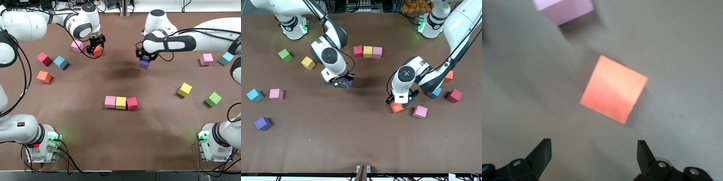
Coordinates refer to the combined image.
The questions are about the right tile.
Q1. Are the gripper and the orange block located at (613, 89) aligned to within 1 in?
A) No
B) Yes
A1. A

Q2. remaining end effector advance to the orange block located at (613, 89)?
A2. 1.1 cm

